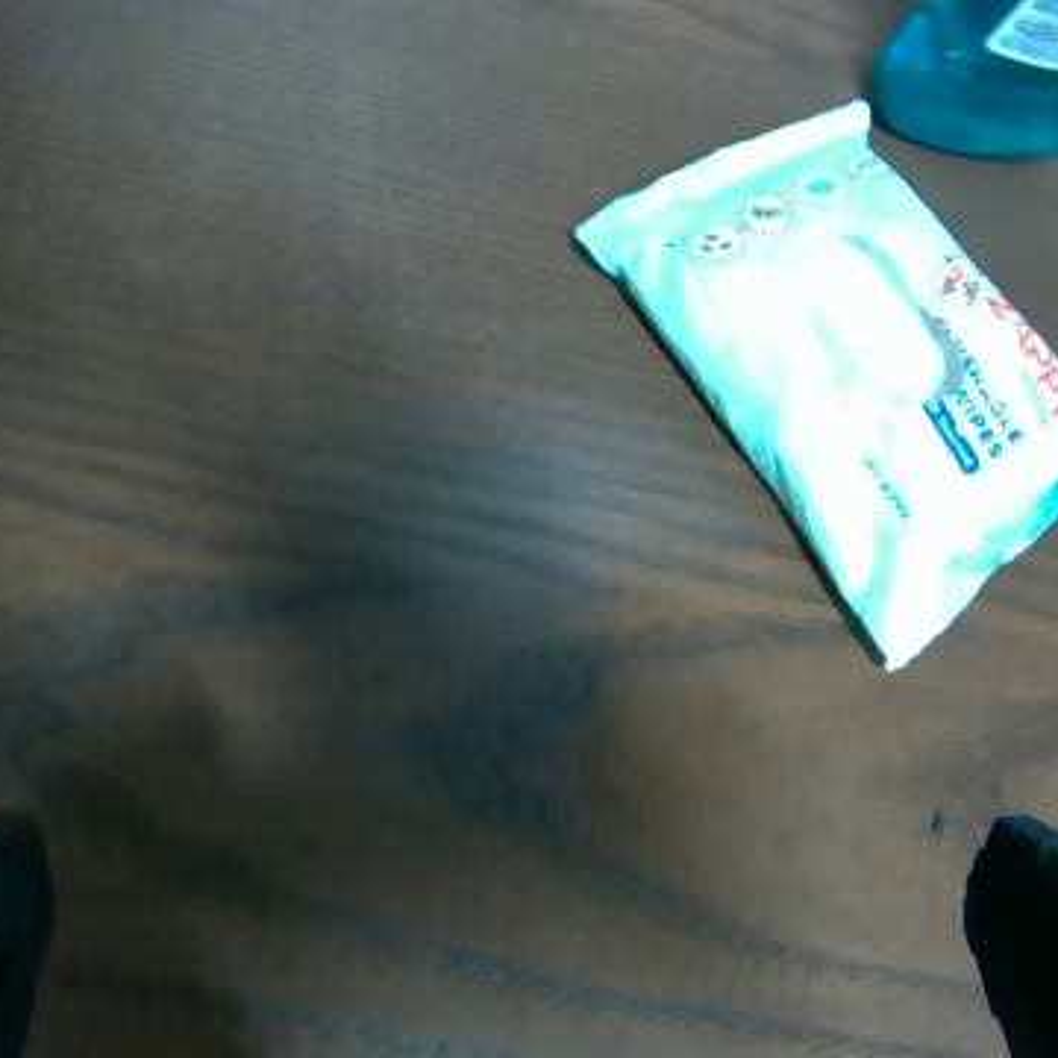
<question>After a quarter turn clockwise of the image, which of the bottle at (1009,74) or the teal packet at (924,436) lies closer to the left edge?</question>
<answer>the teal packet</answer>
<question>If the photo is cropped starting at the lower edge, would the teal packet at (924,436) be removed before the bottle at (1009,74)?</question>
<answer>yes</answer>
